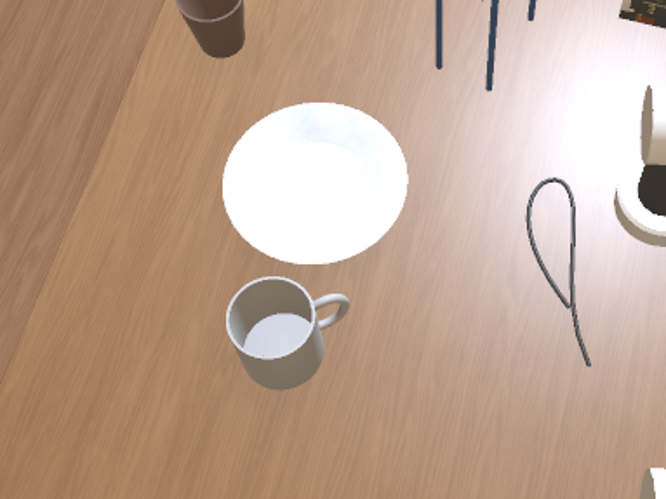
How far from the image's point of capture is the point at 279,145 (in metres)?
1.333

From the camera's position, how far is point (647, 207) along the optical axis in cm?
122.5

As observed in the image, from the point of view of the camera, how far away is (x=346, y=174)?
1.314 metres

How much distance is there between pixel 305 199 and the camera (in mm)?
1305

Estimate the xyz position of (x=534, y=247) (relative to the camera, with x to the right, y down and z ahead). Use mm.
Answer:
(224, -2, 1254)

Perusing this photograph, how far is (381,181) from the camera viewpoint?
1.300 meters

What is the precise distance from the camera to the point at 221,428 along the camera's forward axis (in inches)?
47.39

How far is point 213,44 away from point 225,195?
0.642ft

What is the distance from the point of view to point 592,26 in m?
1.379

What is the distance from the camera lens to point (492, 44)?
49.79 inches

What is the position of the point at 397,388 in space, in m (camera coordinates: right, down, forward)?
(0.068, 0.147, 1.204)

